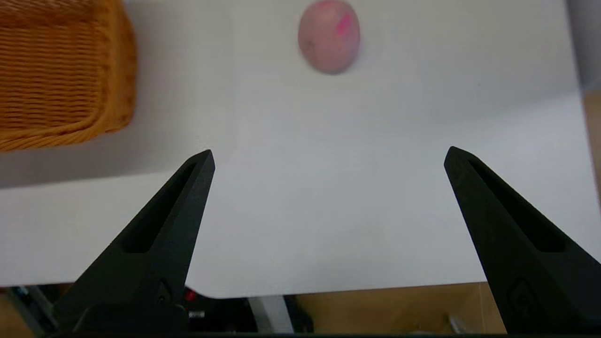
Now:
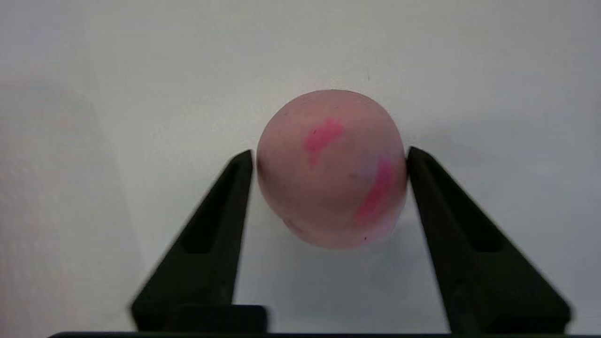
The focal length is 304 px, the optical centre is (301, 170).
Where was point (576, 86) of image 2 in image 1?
[441, 31]
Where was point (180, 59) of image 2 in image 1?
[256, 0]
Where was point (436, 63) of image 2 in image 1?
[375, 14]
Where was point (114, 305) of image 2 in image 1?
[204, 106]
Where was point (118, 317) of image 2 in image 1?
[204, 112]
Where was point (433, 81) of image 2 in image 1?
[372, 21]
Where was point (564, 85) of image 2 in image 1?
[435, 30]
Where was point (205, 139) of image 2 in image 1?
[262, 35]
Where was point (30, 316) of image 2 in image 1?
[163, 106]
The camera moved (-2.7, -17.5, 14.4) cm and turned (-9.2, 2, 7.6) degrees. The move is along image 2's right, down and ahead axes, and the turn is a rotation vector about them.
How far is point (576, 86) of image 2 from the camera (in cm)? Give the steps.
In image 1: (441, 31)
Lens distortion: small
With the camera's turn undone = (441, 31) rotated by (9.2, -2, -7.6) degrees = (417, -49)
Disparity in x = 417 - 576 = -159 px
Pixels from centre = 417 - 301 = 116 px
Depth = (focal length * move right - pixels from centre * move ahead) / disparity = (304 * (-2.7) - 116 * 14.4) / (-159) = (-820.8 - 1670.4) / (-159) = -2491.2 / (-159) = 15.7 cm
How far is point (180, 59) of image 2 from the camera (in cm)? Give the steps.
In image 1: (256, 0)
Lens distortion: small
With the camera's turn undone = (256, 0) rotated by (9.2, -2, -7.6) degrees = (211, -63)
Disparity in y = -63 - 59 = -122 px
Pixels from centre = -63 - 170 = -233 px
Depth = (focal length * move down - pixels from centre * move ahead) / disparity = (304 * (-17.5) - (-233) * 14.4) / (-122) = (-5320 - (-3355.2)) / (-122) = -1964.8 / (-122) = 16.1 cm
